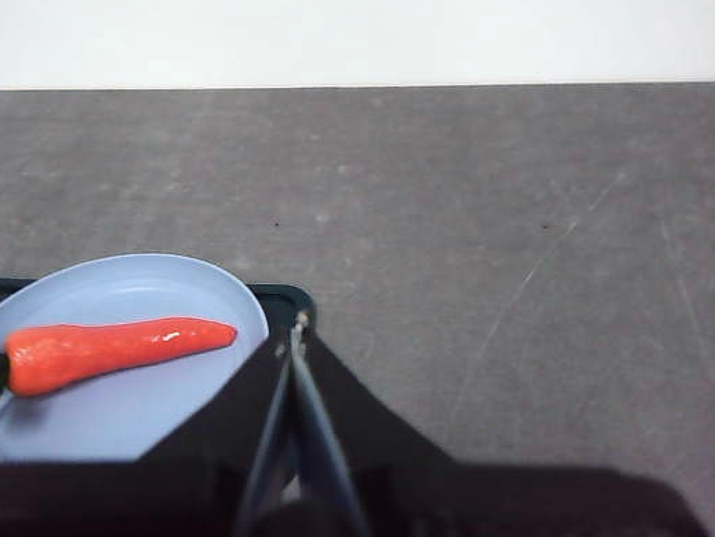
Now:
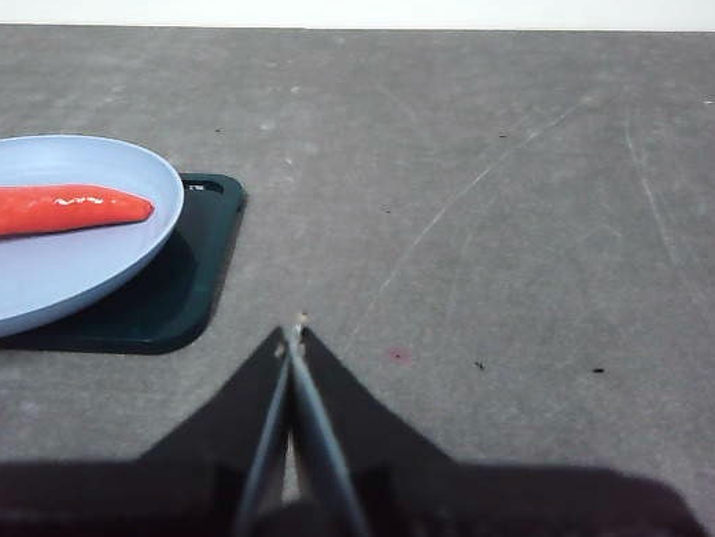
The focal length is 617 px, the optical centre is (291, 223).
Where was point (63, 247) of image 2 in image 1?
[163, 379]
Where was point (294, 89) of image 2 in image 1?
[341, 169]
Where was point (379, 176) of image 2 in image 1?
[434, 279]
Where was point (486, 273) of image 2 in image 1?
[544, 397]
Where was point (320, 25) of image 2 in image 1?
[356, 83]
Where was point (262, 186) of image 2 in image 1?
[327, 293]
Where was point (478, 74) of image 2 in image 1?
[514, 145]
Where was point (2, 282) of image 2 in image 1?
[116, 421]
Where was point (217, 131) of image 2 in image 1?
[276, 225]
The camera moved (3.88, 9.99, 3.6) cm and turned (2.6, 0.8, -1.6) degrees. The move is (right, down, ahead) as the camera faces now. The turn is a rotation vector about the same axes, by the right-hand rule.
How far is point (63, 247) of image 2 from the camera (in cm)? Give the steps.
In image 1: (163, 379)
Lens distortion: small
Corrected for the turn = (163, 379) rotated by (-2.6, -0.8, 1.6) degrees = (148, 406)
Shift in y = 406 - 247 = 159 px
Pixels from centre = 406 - 223 = 183 px
Depth = (focal length · move down - pixels from centre · move ahead) / shift = (617 · 9.99 - 183 · 3.6) / 159 = (6163.83 - 658.8) / 159 = 5505.03 / 159 = 34.6 cm
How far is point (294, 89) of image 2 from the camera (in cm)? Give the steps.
In image 1: (341, 169)
Lens distortion: small
Corrected for the turn = (341, 169) rotated by (-2.6, -0.8, 1.6) degrees = (333, 198)
Shift in y = 198 - 89 = 109 px
Pixels from centre = 198 - 223 = -25 px
Depth = (focal length · move down - pixels from centre · move ahead) / shift = (617 · 9.99 - (-25) · 3.6) / 109 = (6163.83 - (-90)) / 109 = 6253.83 / 109 = 57.4 cm
